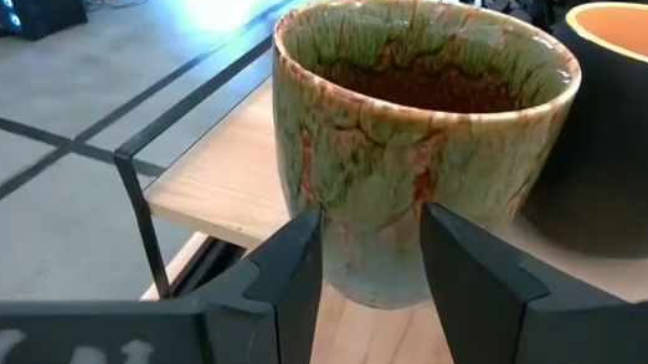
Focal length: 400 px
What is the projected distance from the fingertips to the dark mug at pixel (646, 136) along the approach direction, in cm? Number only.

5

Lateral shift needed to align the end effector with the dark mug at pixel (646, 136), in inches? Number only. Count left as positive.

-4

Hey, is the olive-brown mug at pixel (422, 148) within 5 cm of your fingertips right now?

Yep

